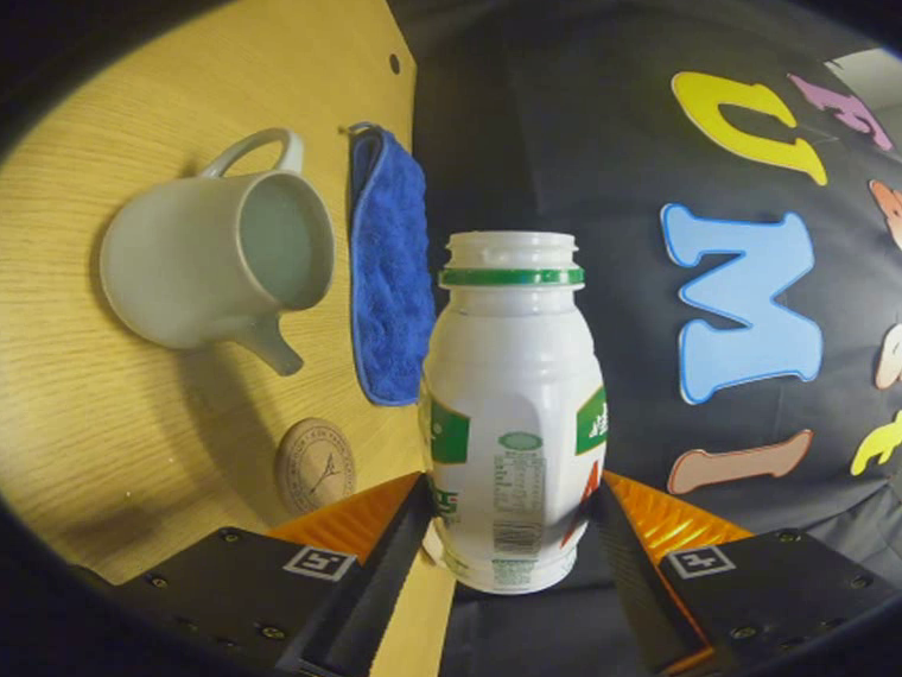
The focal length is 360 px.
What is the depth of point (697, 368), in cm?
48.7
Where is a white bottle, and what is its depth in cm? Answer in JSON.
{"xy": [513, 390], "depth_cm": 9.3}
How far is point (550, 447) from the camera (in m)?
0.096
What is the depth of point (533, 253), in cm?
9.1
